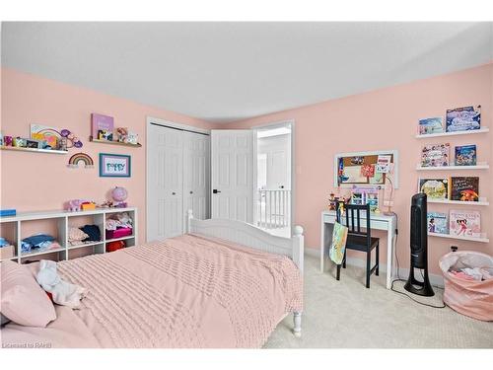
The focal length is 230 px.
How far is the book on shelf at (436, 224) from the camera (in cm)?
247.4
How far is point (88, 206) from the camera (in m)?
2.760
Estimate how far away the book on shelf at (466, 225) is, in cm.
231.6
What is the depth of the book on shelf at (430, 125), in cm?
252.1
